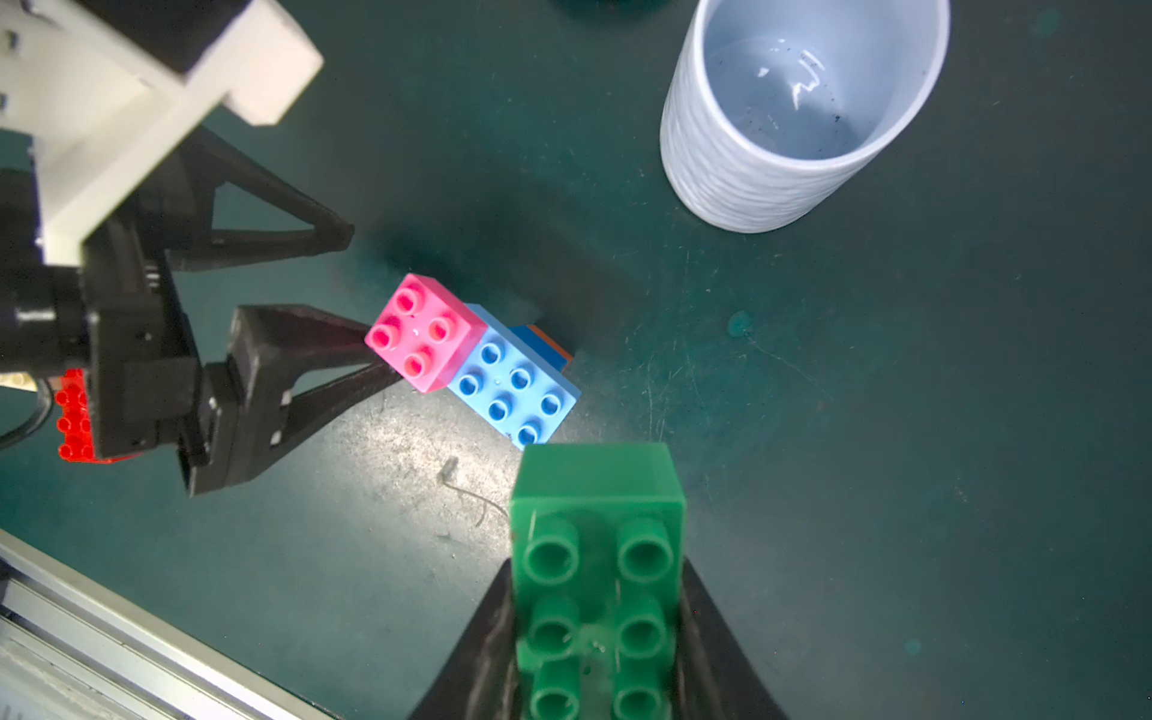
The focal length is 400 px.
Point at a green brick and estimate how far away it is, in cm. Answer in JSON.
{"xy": [573, 646], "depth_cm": 7.0}
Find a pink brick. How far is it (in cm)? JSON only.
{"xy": [426, 333], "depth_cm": 15.7}
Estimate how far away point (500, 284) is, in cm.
25.6
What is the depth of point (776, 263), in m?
0.24
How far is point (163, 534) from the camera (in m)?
0.29
